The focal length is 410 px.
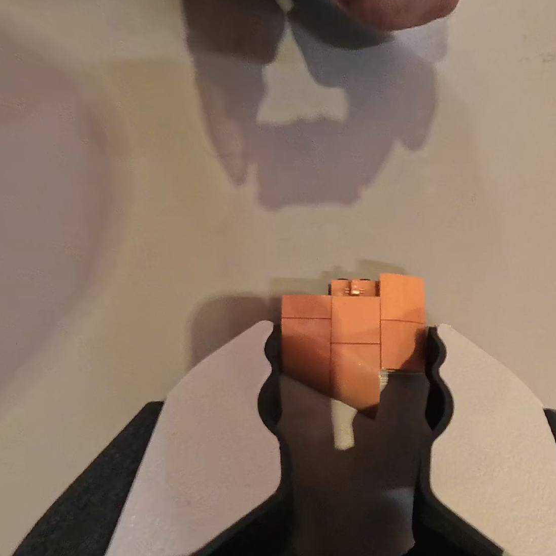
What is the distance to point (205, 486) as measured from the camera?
0.233 ft

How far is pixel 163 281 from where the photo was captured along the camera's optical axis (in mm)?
160

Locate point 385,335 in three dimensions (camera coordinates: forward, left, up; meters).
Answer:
(0.127, -0.035, -0.020)

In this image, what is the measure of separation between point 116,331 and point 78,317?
0.046 feet

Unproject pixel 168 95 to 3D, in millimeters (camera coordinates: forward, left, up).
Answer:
(188, 39, 68)

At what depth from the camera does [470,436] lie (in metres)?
0.073

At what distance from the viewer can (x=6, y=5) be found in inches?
8.28

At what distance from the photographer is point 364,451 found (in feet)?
0.421

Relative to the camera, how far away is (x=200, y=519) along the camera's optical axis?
0.065 metres

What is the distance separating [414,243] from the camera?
153mm

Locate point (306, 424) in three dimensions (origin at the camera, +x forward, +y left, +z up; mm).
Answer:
(134, -10, -51)

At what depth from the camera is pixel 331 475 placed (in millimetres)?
127

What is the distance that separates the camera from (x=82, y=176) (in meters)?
0.179
